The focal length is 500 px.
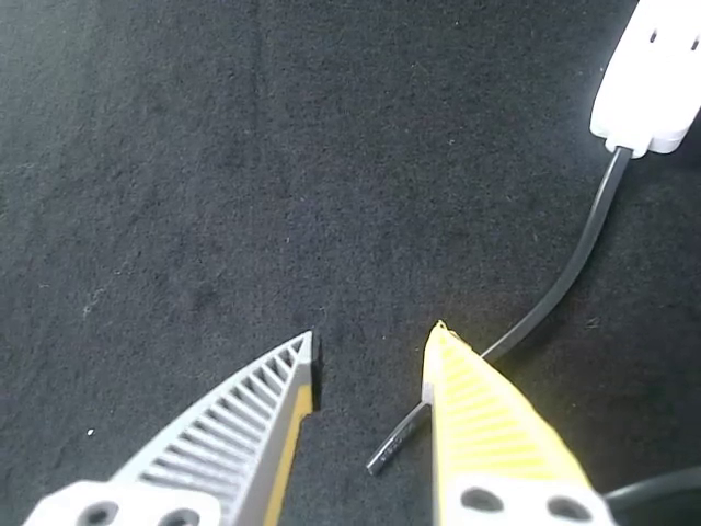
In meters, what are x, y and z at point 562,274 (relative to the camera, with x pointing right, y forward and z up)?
(0.074, 0.166, -0.006)

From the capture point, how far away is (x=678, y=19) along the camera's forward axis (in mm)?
159

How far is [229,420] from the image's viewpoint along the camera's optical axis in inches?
3.79

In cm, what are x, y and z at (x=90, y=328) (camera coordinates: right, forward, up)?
(-10.7, 21.5, -3.0)

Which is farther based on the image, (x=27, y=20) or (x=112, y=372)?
(x=27, y=20)

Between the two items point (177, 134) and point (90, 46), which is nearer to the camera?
point (177, 134)

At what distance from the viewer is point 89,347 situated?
0.212 m

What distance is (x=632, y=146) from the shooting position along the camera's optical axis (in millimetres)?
162

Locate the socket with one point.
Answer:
(647, 73)

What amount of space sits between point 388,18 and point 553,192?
11.5 cm

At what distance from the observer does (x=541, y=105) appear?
7.54 inches

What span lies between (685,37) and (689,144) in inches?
1.37

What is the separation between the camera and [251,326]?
0.632 feet

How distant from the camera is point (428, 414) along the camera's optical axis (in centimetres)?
16.2

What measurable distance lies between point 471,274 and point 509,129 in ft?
0.198

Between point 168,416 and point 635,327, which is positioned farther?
point 168,416

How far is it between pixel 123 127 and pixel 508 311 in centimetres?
20.6

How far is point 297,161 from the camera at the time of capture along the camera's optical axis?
0.706 ft
